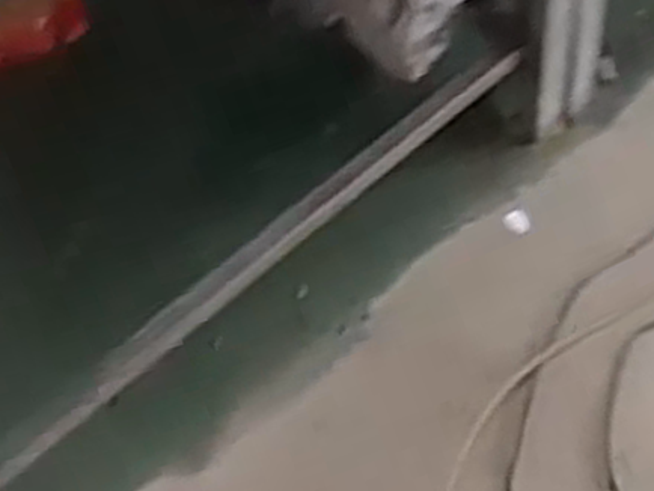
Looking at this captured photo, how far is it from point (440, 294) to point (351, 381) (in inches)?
6.49

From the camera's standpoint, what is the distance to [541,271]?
1.55 m

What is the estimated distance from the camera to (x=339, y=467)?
1434 millimetres

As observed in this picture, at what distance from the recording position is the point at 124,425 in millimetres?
1471

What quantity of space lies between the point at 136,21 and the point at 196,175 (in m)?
0.25

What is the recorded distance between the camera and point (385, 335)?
1.50m

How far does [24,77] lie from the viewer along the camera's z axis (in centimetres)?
180.8

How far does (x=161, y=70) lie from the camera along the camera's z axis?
1.89 metres

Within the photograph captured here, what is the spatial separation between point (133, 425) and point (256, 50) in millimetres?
781

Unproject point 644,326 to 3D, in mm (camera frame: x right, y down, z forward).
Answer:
(414, 104, 1483)

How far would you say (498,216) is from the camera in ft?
5.26

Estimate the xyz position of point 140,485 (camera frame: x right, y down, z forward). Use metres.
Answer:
(-0.223, 0.293, 1.447)

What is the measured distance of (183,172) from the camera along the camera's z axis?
1.91 metres

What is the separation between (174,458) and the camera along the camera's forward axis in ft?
4.79

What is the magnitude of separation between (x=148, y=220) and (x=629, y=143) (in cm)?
76.1

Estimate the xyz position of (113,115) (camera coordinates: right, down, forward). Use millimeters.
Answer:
(-318, -196, 1864)
